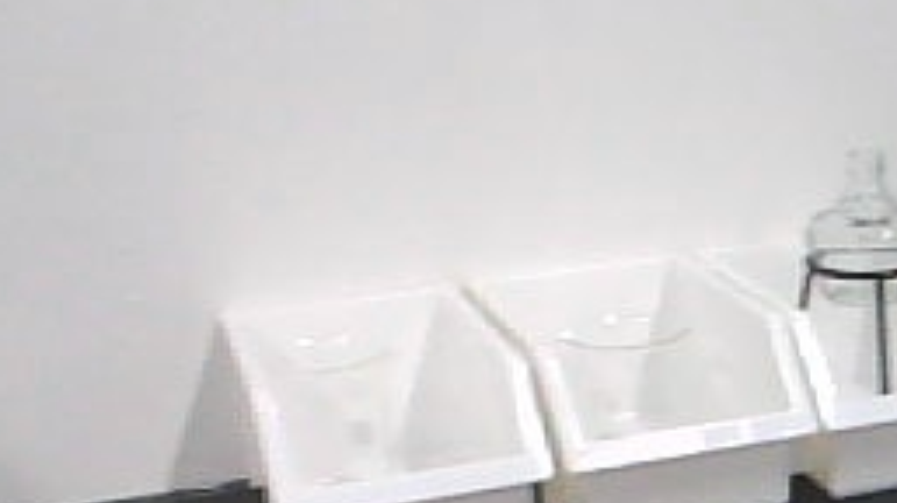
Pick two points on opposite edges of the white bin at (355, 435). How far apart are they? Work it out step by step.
Physical size ≈ 15.1 cm
Edges: (260, 452), (532, 404)
Size in pixels = √((532 − 260)² + (452 − 404)²) = 276 px
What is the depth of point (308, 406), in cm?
102.0
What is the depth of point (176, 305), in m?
1.08
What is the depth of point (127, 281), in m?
1.07
